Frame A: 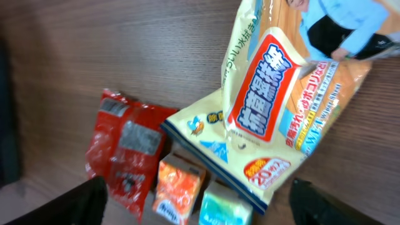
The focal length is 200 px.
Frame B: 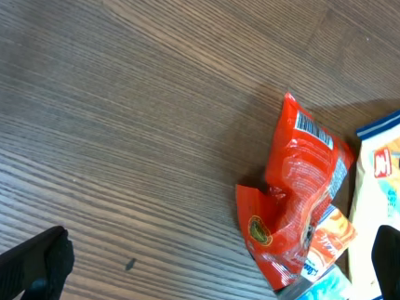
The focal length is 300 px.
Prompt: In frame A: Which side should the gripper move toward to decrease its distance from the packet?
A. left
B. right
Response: A.

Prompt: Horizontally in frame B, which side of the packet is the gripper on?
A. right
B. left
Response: B.

